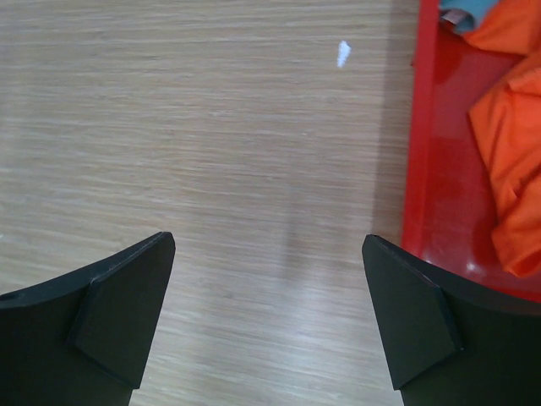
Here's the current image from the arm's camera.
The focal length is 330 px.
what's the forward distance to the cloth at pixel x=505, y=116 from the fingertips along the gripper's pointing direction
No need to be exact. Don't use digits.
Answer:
six inches
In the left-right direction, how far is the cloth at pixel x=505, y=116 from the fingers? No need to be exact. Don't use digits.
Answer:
eight inches right
